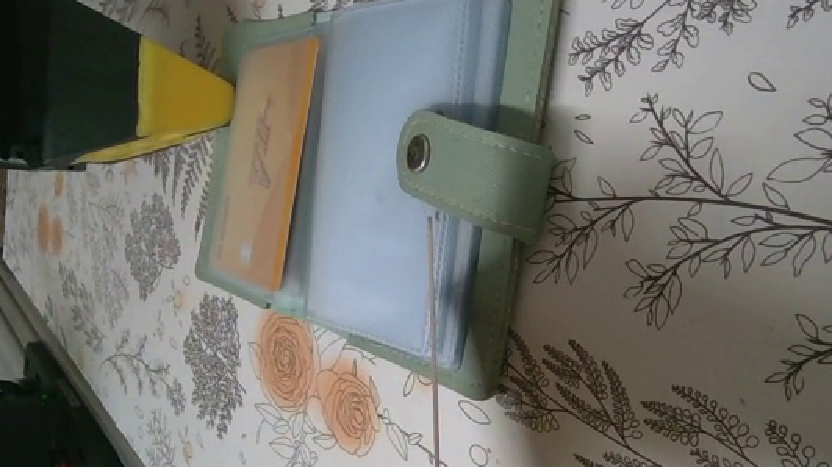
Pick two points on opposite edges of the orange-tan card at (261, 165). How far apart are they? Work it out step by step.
Real size ≈ 8.5 cm
Endpoints: (244, 279), (281, 44)
Size in the image = √((281 - 244)² + (279 - 44)²) = 238 px
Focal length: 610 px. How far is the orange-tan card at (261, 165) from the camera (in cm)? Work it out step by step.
Depth = focal length × real size / size in the image = 610 × 8.5 / 238 = 21.8 cm
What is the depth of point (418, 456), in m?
0.18
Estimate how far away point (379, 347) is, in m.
0.18
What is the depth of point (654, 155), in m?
0.13
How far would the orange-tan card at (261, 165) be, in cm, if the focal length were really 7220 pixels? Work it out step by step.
Depth = focal length × real size / size in the image = 7220 × 8.5 / 238 = 257.9 cm
